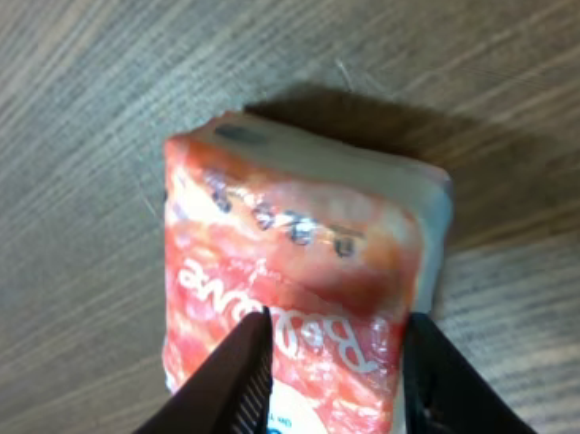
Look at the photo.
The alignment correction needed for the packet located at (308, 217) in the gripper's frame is 5 millimetres left and 23 millimetres up.
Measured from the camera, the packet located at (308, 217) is 89 millimetres away.
